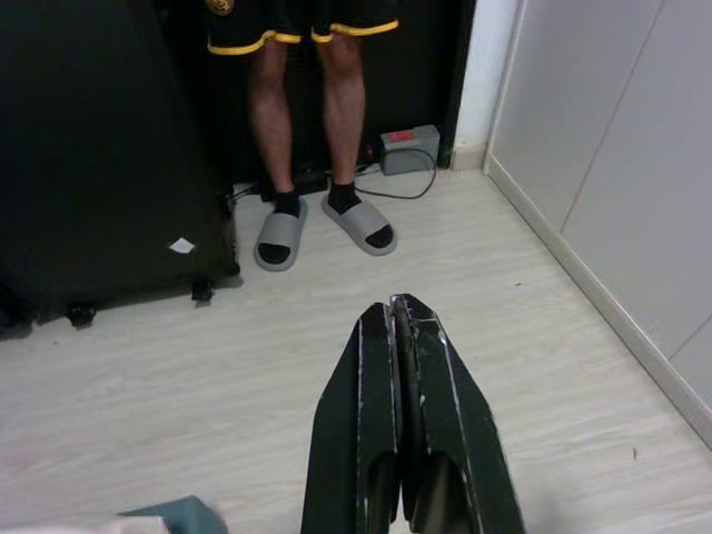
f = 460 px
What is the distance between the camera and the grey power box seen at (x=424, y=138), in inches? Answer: 51.3 in
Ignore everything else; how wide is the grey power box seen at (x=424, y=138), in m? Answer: 0.160 m
